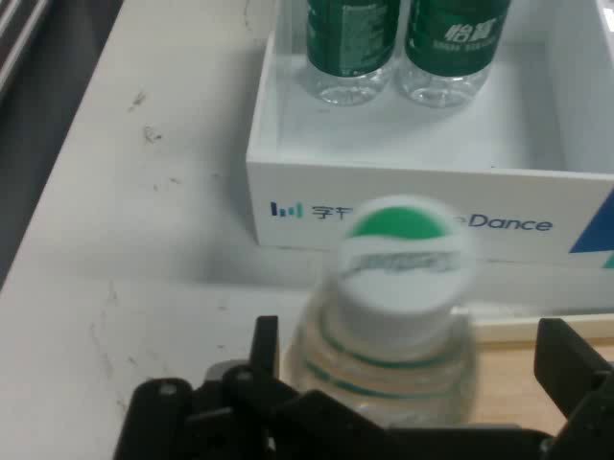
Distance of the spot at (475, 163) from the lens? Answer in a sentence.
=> The distance from the camera to the spot at (475, 163) is 37.5cm.
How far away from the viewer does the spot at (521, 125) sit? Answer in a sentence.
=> The distance from the camera to the spot at (521, 125) is 39.2cm.
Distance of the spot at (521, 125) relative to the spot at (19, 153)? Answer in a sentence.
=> The segment joining the spot at (19, 153) and the spot at (521, 125) has a length of 55.4cm.
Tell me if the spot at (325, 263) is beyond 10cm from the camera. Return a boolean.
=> true
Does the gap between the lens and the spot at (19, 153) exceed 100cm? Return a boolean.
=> false
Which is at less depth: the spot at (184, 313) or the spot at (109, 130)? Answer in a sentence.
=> Looking at the spot at (184, 313) and the spot at (109, 130), the camera sits closer to the spot at (184, 313).
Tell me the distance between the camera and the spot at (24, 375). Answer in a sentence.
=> The camera sees the spot at (24, 375) at a depth of 30.4cm.
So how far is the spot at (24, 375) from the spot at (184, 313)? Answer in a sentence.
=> The real-world distance between the spot at (24, 375) and the spot at (184, 313) is approximately 8.6cm.
